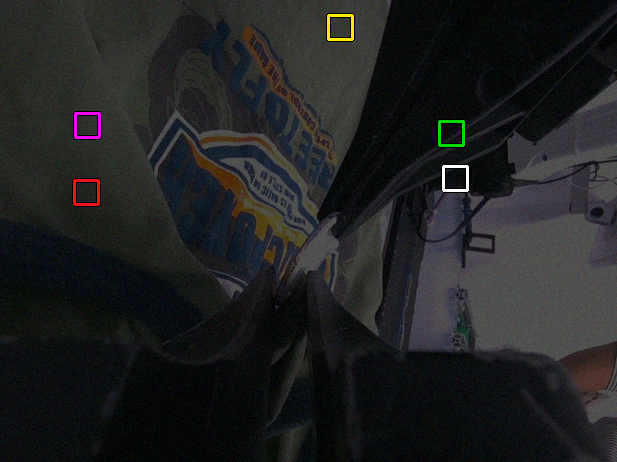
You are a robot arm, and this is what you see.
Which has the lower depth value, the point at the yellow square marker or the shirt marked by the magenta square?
the shirt marked by the magenta square
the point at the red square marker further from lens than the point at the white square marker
nope
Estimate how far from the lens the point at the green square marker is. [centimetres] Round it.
10 cm
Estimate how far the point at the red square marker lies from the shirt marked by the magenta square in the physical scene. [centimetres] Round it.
2 cm
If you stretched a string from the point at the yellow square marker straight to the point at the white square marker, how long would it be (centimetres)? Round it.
31 cm
